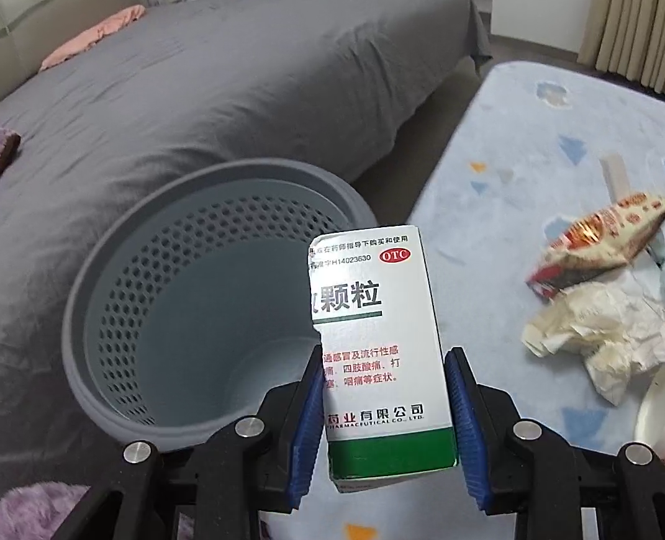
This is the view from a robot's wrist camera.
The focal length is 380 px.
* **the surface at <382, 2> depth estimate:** 29 inches.
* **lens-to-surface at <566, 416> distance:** 7 inches.
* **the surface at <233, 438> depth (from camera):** 3 inches.
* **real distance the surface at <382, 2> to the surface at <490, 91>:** 20 inches.
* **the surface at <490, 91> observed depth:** 17 inches.
